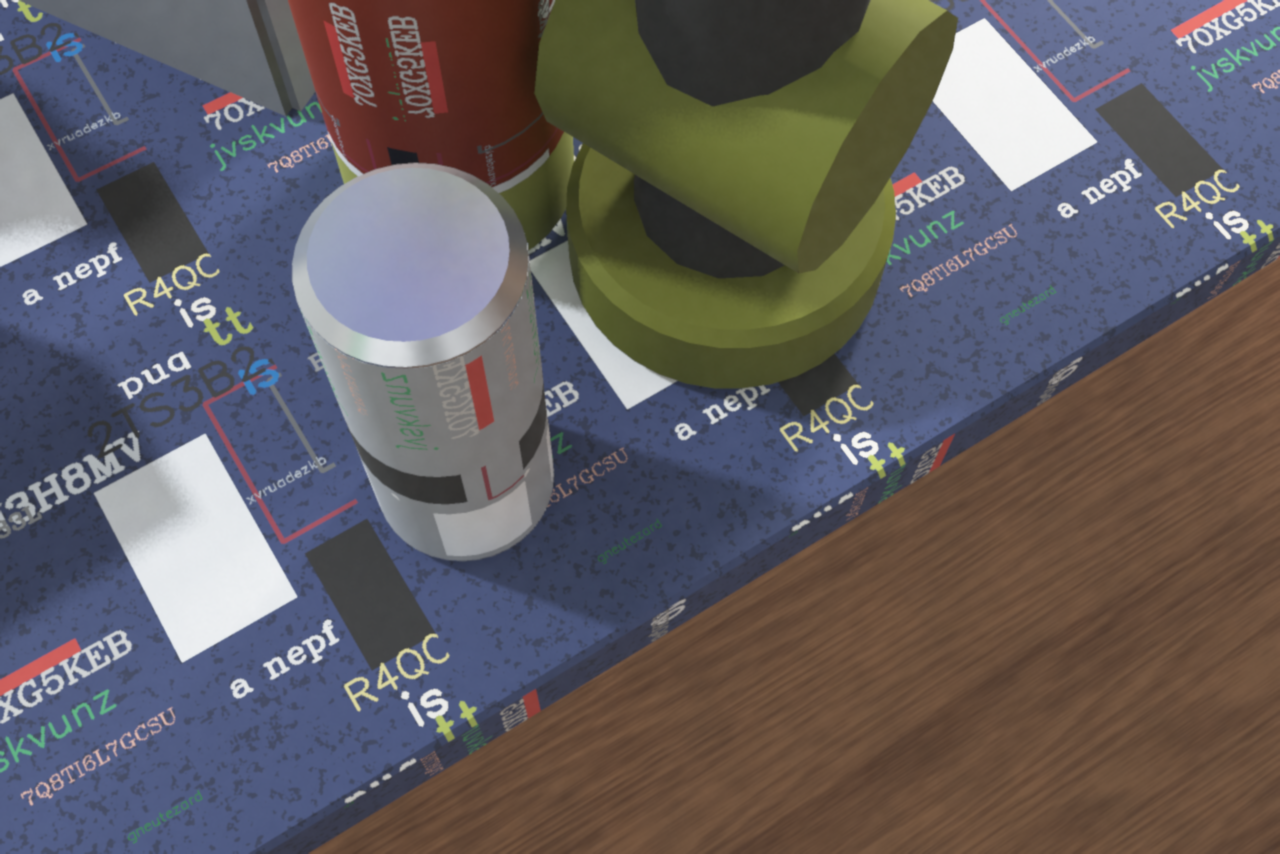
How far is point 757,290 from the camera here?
445 mm

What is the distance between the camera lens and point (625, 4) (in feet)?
1.228

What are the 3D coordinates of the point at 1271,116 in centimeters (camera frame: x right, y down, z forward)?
(21.6, -10.6, 51.5)

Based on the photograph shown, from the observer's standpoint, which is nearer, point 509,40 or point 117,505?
point 509,40

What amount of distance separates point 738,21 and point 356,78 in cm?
11.6

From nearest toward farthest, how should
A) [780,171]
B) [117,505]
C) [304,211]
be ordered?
[780,171] < [117,505] < [304,211]

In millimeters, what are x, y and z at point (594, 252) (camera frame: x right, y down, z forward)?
(-14, -52, 450)

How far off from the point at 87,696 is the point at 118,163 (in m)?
0.182

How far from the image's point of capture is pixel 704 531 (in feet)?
1.478

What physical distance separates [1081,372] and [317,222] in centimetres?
27.1

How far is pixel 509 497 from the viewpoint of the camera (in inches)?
16.21

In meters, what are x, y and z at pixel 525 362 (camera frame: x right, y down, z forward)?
(-0.027, -0.015, 0.361)

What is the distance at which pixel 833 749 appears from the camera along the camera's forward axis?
137.2 cm

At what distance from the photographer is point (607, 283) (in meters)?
0.448

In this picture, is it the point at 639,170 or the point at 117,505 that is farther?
the point at 117,505

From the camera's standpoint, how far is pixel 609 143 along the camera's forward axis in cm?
40.0

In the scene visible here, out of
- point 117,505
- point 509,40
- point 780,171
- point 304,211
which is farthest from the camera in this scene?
point 304,211

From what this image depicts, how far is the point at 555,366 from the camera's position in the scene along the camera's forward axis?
47.3 cm

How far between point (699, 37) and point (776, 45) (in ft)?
0.059

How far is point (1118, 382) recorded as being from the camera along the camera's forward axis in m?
1.530

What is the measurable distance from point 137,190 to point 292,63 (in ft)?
0.219

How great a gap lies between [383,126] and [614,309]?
86mm
